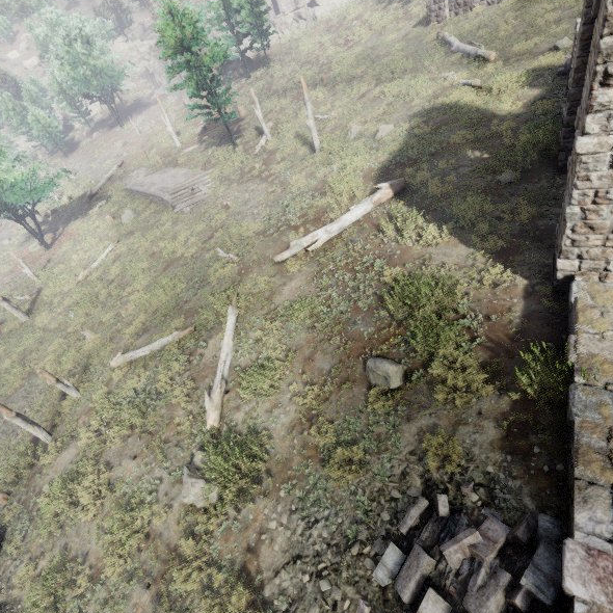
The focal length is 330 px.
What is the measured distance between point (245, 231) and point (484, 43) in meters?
16.4

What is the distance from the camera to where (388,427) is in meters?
7.46

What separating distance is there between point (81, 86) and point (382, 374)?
201ft

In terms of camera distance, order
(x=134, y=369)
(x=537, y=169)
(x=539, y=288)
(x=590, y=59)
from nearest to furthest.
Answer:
(x=590, y=59) < (x=539, y=288) < (x=537, y=169) < (x=134, y=369)

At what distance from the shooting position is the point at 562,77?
12.8 meters

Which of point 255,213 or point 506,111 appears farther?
point 255,213

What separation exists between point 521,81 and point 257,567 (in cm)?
1794

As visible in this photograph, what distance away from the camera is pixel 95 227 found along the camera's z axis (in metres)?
28.7

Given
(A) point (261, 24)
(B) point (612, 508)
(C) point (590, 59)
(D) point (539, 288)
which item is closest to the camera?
(B) point (612, 508)

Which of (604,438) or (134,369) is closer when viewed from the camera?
(604,438)

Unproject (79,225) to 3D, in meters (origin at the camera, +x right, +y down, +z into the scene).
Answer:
(-19.91, -7.08, 29.04)

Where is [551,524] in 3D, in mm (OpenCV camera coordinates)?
(3660, 3252, 5036)

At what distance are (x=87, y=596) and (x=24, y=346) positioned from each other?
16.5 metres

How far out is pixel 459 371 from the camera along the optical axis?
24.4 ft

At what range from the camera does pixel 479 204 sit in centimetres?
1031

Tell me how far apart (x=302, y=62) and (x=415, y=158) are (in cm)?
2527

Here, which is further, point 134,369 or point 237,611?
point 134,369

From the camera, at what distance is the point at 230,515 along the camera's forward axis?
7.82 metres

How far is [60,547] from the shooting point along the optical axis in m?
9.06

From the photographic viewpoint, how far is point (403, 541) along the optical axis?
585 centimetres

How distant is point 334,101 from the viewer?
22.6 m

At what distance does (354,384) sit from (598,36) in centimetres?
757

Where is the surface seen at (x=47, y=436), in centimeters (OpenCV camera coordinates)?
(-939, 472, 1214)
